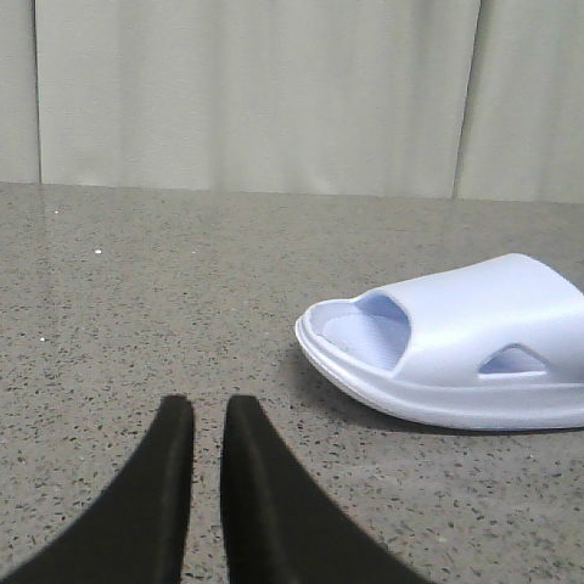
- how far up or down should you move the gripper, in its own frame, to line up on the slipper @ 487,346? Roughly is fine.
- down 5 centimeters
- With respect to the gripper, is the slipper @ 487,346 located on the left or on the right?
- right
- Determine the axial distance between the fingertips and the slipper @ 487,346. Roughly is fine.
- 13 centimeters
